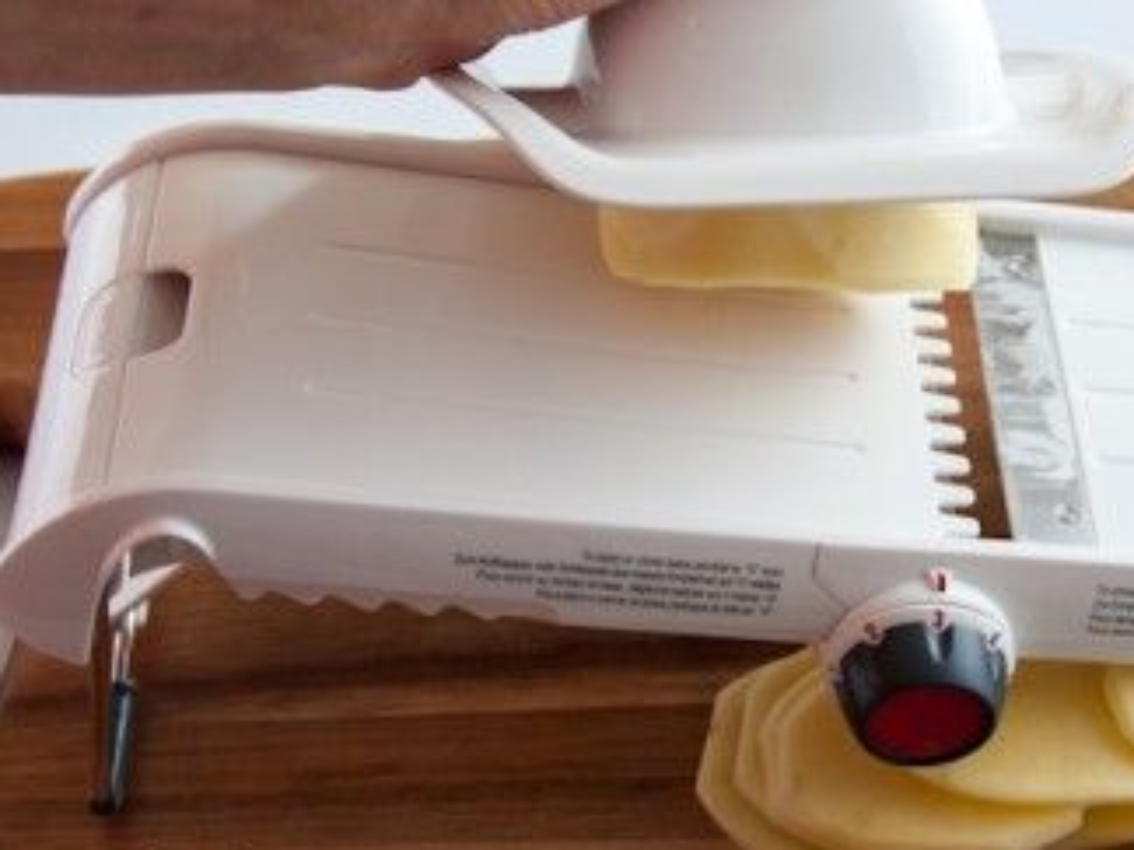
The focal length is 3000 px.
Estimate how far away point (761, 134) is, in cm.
62.2
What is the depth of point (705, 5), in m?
0.63
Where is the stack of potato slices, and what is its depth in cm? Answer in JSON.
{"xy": [1090, 771], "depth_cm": 67.2}
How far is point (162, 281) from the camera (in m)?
0.67
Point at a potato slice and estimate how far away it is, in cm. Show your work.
Pixel: (796, 246)
Edges: (603, 246), (978, 250)
Size in the image = sqrt((978 - 603)^2 + (250 - 246)^2) = 375 px
Real size ≈ 8.2 cm
Depth = focal length * real size / size in the image = 3000 * 8.2 / 375 = 65.6 cm
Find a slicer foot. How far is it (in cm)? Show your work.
Pixel: (113, 687)
Edges: (110, 813), (127, 554)
Size in the image = sqrt((127 - 110)^2 + (813 - 554)^2) = 260 px
Real size ≈ 5.9 cm
Depth = focal length * real size / size in the image = 3000 * 5.9 / 260 = 68.1 cm
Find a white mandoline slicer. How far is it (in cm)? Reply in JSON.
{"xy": [817, 449], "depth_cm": 65.1}
